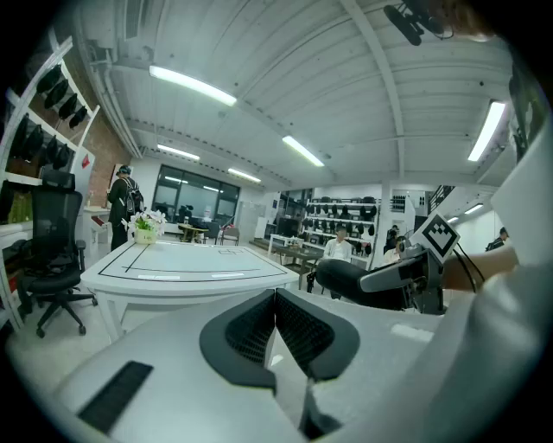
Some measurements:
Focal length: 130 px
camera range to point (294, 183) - 5.0 meters
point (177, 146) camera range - 3.2 meters
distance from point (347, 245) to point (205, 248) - 2.3 meters
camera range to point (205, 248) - 0.8 meters
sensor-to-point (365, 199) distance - 2.9 meters
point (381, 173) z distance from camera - 2.8 meters
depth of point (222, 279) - 0.4 meters
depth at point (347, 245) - 2.2 meters
